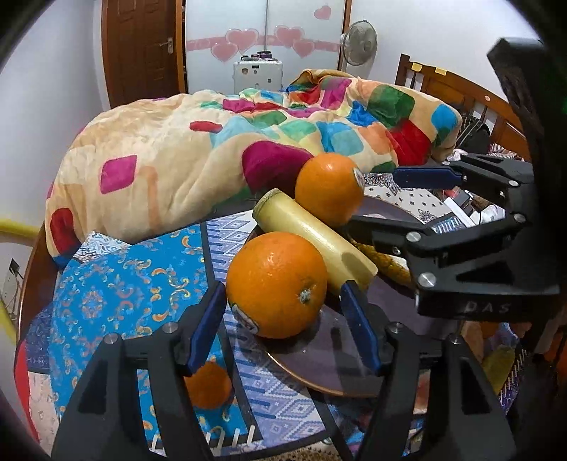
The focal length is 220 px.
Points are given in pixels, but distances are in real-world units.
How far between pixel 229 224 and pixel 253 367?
0.14 meters

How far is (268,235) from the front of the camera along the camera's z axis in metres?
0.12

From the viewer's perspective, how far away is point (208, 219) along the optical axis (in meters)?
0.37

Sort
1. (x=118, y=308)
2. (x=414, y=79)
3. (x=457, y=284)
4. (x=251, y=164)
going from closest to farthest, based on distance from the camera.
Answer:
1. (x=457, y=284)
2. (x=118, y=308)
3. (x=251, y=164)
4. (x=414, y=79)

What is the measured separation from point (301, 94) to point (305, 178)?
0.90 m

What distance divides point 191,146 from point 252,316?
1.280 feet

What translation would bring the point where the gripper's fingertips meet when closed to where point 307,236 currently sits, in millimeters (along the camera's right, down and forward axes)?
(16, -29, 24)

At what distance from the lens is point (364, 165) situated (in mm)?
462

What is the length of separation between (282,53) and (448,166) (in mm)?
1999

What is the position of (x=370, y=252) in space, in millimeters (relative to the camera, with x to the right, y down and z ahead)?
(72, 20, 172)

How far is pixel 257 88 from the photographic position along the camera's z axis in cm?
134.1

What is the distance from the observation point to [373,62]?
1.34 meters

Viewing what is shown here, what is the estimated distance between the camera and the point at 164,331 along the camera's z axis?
0.224ft

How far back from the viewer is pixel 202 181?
0.34 meters

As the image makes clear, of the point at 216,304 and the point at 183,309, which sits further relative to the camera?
the point at 183,309

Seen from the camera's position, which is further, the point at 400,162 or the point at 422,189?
the point at 400,162

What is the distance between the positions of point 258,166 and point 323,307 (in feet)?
0.87

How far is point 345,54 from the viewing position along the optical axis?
46.84 inches

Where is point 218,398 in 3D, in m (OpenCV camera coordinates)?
(-0.039, 0.100, 0.095)

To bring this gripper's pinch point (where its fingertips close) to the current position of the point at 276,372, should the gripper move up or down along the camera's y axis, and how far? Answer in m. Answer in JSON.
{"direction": "down", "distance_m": 0.061}

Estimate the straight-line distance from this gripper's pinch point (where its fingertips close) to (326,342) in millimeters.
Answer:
52

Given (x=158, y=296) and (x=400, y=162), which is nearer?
(x=158, y=296)

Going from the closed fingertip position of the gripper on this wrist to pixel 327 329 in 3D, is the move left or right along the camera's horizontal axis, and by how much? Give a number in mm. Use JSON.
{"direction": "right", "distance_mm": 31}

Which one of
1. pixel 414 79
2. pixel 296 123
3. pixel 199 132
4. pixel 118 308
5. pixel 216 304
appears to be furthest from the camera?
pixel 414 79

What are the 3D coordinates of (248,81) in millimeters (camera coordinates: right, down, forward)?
(-253, -1052, 1283)

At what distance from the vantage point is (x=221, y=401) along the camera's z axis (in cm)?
9.6

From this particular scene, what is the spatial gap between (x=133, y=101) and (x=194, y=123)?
217.4 centimetres
